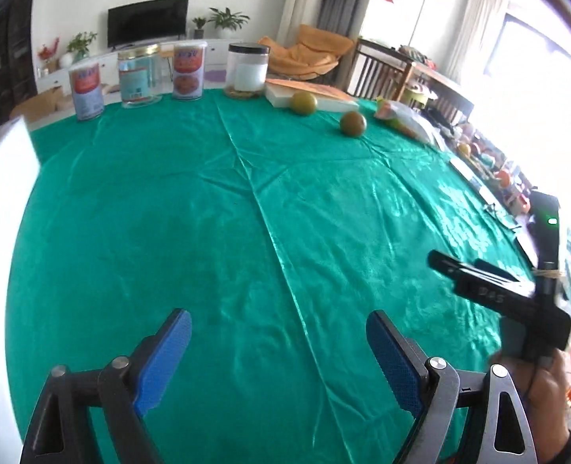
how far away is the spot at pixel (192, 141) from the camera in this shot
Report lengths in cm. 30.7 cm.
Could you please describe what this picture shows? A robot or hand-held gripper faces a surface covered with a creased green cloth, with canisters and round fruit-like objects along the far edge, another black gripper held by a hand on the right, and a bright room behind.
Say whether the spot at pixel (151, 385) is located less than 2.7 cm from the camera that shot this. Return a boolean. False
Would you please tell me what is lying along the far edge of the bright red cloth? The cloth is actually green, and along its far edge are some canisters and a couple of round, fruit-like objects.
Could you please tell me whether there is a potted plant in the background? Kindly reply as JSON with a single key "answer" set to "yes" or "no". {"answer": "yes"}
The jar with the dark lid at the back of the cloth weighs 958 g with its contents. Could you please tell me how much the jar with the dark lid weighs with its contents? The jar with the dark lid weighs 958 g with its contents.
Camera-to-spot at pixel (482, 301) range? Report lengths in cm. 13.9 cm.
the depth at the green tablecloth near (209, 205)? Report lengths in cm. 23.7 cm.
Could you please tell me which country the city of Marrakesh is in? Marrakesh is in Morocco.
